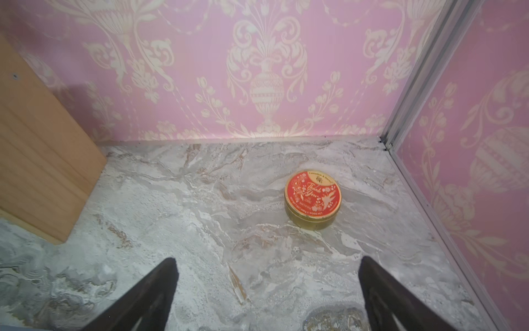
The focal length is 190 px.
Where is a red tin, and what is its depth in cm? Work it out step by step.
Location: (313, 197)
Endpoints: (310, 170), (316, 229)
Apparent span = √((316 − 310)² + (229 − 170)²) = 59 px
Physical span ≈ 10.2 cm
Depth = focal length × physical span / apparent span = 190 × 10.2 / 59 = 32.8 cm
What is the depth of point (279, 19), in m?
0.339
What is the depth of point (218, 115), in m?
0.476
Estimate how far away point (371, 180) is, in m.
0.385
